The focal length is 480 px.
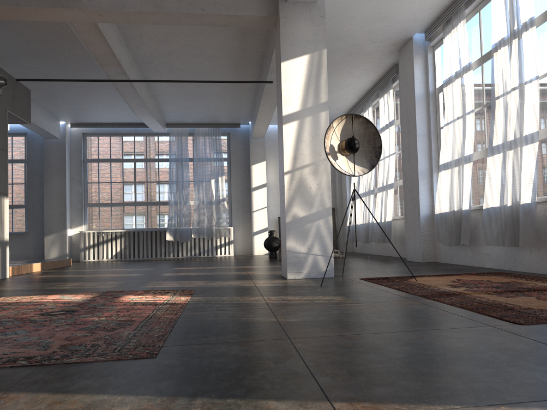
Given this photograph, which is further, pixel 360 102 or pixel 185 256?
pixel 185 256

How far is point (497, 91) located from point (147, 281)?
5185 mm

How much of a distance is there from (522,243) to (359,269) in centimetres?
237

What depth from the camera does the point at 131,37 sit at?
27.4 feet

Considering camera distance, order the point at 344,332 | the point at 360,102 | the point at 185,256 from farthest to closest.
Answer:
the point at 185,256 > the point at 360,102 > the point at 344,332

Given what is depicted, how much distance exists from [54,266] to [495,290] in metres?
9.24

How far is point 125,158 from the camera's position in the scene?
1454 cm

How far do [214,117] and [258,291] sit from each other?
9955 mm

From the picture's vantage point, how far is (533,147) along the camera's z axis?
5.34 m

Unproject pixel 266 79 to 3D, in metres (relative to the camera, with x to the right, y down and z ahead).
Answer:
(-0.12, -2.35, 9.09)

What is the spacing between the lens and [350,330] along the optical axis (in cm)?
258

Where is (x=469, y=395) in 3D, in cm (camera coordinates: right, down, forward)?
(62, 60, 148)

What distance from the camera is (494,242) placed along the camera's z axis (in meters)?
5.93

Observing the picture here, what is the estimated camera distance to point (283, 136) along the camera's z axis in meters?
6.00

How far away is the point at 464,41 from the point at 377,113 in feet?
16.3

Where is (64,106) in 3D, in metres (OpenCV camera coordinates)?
(-5.24, -2.48, 12.42)

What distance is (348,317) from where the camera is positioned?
2.99 meters

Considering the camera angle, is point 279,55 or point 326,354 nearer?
point 326,354

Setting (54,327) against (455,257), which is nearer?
(54,327)

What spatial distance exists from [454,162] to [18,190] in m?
12.2

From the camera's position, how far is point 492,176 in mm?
6149

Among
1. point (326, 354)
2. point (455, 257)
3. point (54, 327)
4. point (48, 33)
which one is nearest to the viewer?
point (326, 354)

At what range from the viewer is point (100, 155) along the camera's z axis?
1448 cm
